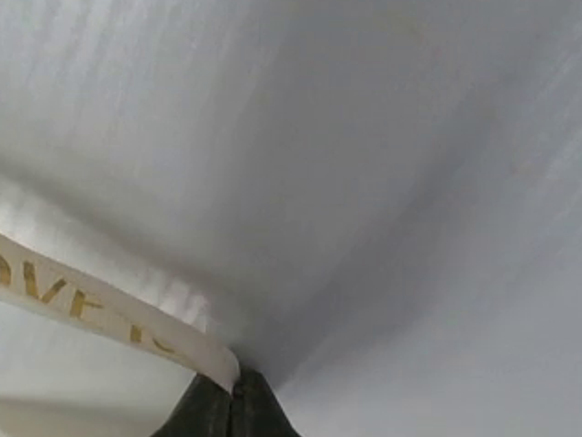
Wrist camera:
What's the camera's distance to the surface at column 557, row 129?
A. 10.8 cm
B. 30.3 cm
C. 18.1 cm

A

What's the z-distance of the surface at column 542, row 19 from the camera?
A. 9.8 cm
B. 46.2 cm
C. 4.5 cm
D. 21.3 cm

A

The surface at column 219, row 138 — depth?
A. 17.6 cm
B. 43.4 cm
C. 27.6 cm
D. 11.2 cm

D

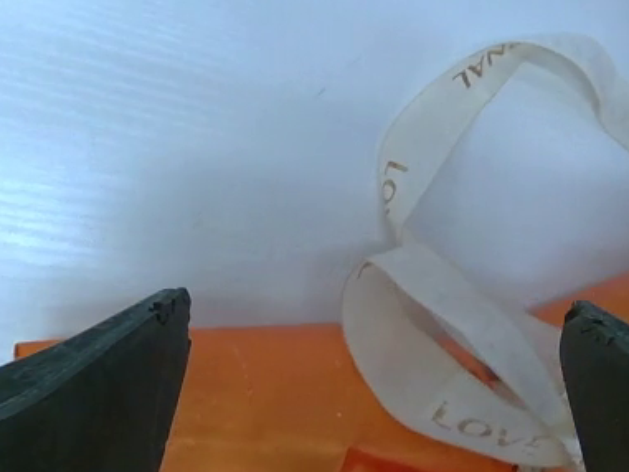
What's the camera's distance to the surface at column 246, row 420?
A. 38.8 cm
B. 83.8 cm
C. 180.8 cm
D. 18.0 cm

D

What's the z-distance of the surface at column 491, row 192 from the camera?
A. 26.4 cm
B. 17.2 cm
C. 11.2 cm
D. 40.6 cm

A

The ribbon at column 466, row 416 — depth?
A. 19.9 cm
B. 14.0 cm
C. 39.9 cm
D. 28.2 cm

A

